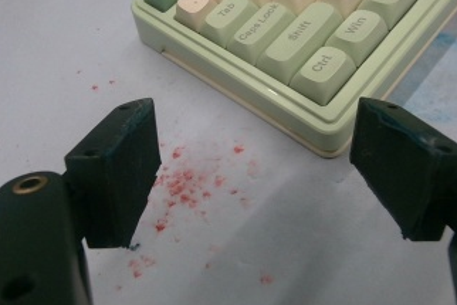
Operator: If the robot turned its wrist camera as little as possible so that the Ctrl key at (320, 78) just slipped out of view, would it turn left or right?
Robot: Left.
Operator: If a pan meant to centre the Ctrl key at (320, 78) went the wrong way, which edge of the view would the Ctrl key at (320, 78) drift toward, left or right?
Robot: Right.
